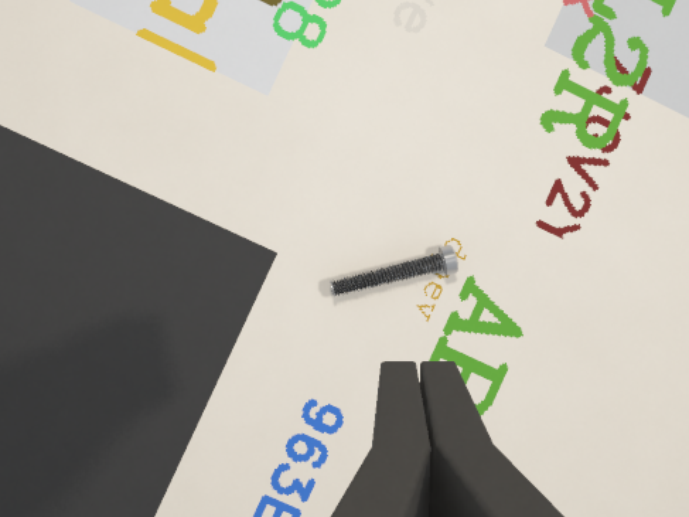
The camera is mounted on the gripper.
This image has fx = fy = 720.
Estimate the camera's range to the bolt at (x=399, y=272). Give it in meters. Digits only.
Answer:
0.226
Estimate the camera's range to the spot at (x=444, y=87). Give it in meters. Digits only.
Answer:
0.232
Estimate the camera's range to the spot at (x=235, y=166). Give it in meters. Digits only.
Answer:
0.229
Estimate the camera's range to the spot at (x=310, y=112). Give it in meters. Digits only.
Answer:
0.230
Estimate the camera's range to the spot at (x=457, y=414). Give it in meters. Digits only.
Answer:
0.103
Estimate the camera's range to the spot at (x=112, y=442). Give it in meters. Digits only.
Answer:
0.229
